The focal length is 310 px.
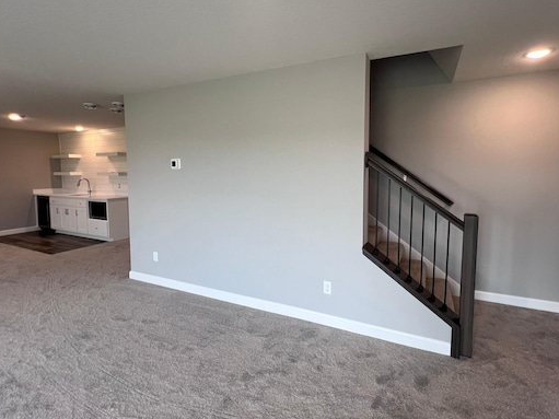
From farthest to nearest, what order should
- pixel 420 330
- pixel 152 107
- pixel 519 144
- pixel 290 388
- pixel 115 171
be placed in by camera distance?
1. pixel 115 171
2. pixel 152 107
3. pixel 519 144
4. pixel 420 330
5. pixel 290 388

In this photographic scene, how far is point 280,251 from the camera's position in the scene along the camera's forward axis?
9.84ft

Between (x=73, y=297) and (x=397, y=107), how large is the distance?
13.5 ft

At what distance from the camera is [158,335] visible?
2.77 metres

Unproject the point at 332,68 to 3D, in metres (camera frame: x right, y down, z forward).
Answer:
(0.44, -1.18, 2.50)

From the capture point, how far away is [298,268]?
2.93 metres

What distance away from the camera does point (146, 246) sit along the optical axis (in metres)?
4.00

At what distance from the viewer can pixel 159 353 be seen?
2.49 meters

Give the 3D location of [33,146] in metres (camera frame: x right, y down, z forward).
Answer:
(-5.55, -1.47, 7.33)

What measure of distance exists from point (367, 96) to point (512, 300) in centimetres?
261

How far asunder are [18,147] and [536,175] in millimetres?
9253

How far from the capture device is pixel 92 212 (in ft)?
21.1

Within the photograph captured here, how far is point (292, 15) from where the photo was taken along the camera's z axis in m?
1.80

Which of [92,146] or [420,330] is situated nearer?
[420,330]

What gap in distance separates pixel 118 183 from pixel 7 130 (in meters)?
2.53

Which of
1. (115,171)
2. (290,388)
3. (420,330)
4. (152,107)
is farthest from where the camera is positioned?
(115,171)

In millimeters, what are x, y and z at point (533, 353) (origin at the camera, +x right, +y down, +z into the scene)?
(1936, 1094, 2316)

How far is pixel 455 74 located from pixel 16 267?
6080mm

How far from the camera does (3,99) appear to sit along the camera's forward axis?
4094 mm

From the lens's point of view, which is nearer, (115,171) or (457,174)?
(457,174)

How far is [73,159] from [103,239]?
257 cm

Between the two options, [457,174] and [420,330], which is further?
[457,174]

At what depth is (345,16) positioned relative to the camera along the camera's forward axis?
1.79m
